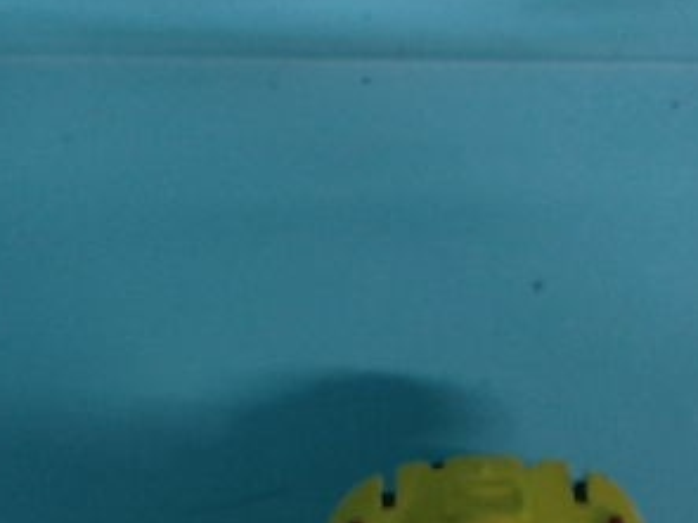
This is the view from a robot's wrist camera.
Are the camera and the surface at (668, 53) less than 25 cm apart? -> Yes.
Estimate the camera's range to the surface at (13, 512). Report lengths in centimetres. Use a full sentence. -> The image puts the surface at (13, 512) at a depth of 17.3 cm.
What's the depth to the surface at (628, 17), in centimetres? Use a full sentence. -> In this image, the depth of the surface at (628, 17) is roughly 15.6 cm.
Estimate the camera's range to the surface at (651, 438). Report lengths in centimetres. Use a full sentence. -> From the lens, the surface at (651, 438) is about 16.6 cm away.
Find the depth of the surface at (67, 197). Report lengths in centimetres. Use a full sentence. -> Looking through the camera, the surface at (67, 197) is about 16.4 cm away.
